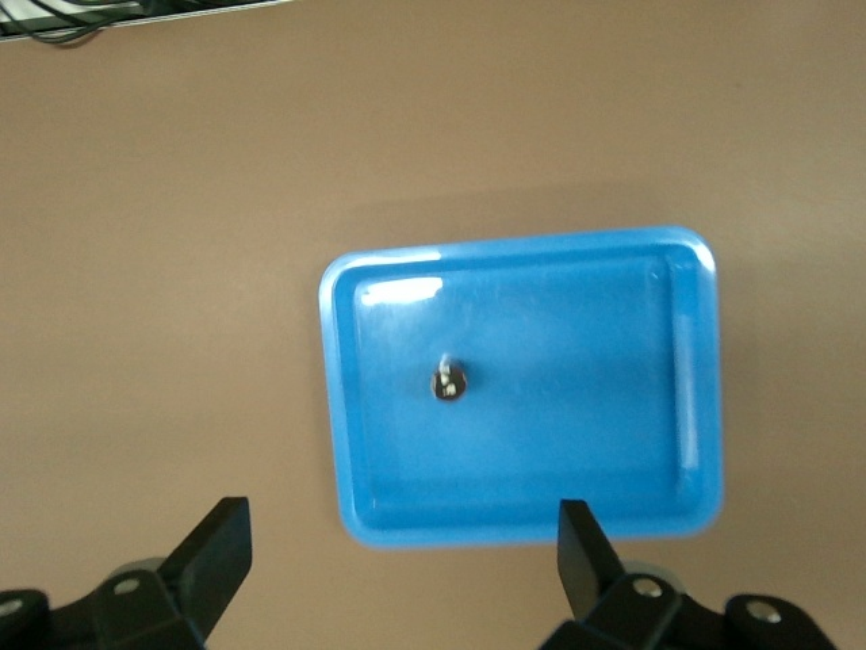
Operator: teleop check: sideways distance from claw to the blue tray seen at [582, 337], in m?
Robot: Right by 0.139m
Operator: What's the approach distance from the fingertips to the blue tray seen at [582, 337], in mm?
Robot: 306mm
